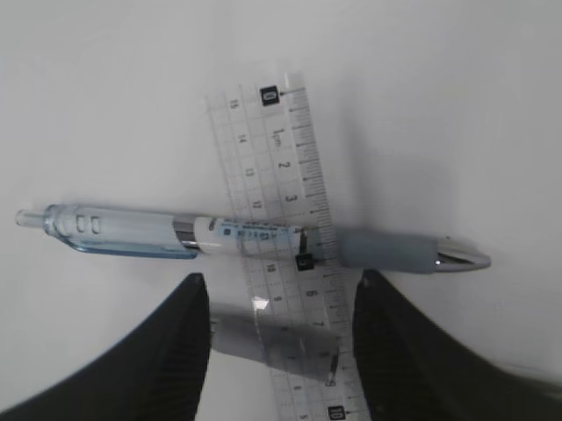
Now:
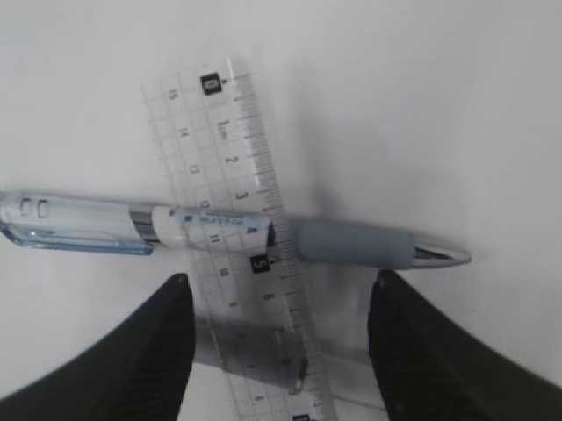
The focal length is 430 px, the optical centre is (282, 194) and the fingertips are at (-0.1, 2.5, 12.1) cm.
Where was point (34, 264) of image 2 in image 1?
[93, 269]
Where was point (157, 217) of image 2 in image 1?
[198, 227]
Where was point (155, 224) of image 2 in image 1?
[196, 234]
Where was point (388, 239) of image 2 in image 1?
[415, 244]
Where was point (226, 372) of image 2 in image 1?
[269, 363]
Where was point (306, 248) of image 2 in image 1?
[348, 252]
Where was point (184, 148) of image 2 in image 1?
[242, 153]
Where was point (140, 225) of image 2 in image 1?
[181, 234]
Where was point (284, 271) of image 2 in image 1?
[325, 270]
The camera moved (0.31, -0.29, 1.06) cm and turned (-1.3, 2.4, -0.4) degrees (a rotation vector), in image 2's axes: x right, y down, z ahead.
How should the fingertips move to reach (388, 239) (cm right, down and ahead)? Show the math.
Match in image 1: (415, 244)
Lens distortion: small
Without the rotation = (415, 244) rotated by (1.3, -2.4, 0.4) degrees = (395, 234)
Disparity in x = 395 - 388 = 7 px, too small to triangulate
Depth by eye ≈ 11.7 cm
Right of the camera = (x - centre x) · depth / focal length = (388 - 282) · 11.7 / 430 = 2.9 cm
Down from the camera = (y - centre y) · depth / focal length = (239 - 194) · 11.7 / 430 = 1.2 cm
From the fingertips = (right, down, depth) - fingertips = (2.9, 1.2, 11.7) - (-0.1, 2.5, 12.1) = (3.0, -1.3, -0.4) cm
Between the fingers? maybe
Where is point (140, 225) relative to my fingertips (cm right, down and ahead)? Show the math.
Match in image 1: (181, 234)
Lens distortion: small
Without the rotation = (181, 234) rotated by (1.3, -2.4, 0.4) degrees = (162, 224)
Disparity in x = 162 - 140 = 22 px
Pixels from centre = 162 - 282 = -120 px
Depth = (focal length · move right - pixels from centre · move ahead) / disparity = (430 · 0.31 - (-120) · 1.06) / 22 = (133.3 - (-127.2)) / 22 = 260.5 / 22 = 11.8 cm
Right of the camera = (x - centre x) · depth / focal length = (140 - 282) · 11.8 / 430 = -3.9 cm
Down from the camera = (y - centre y) · depth / focal length = (225 - 194) · 11.8 / 430 = 0.9 cm
From the fingertips = (right, down, depth) - fingertips = (-3.9, 0.9, 11.8) - (-0.1, 2.5, 12.1) = (-3.8, -1.6, -0.3) cm
Between the fingers? maybe
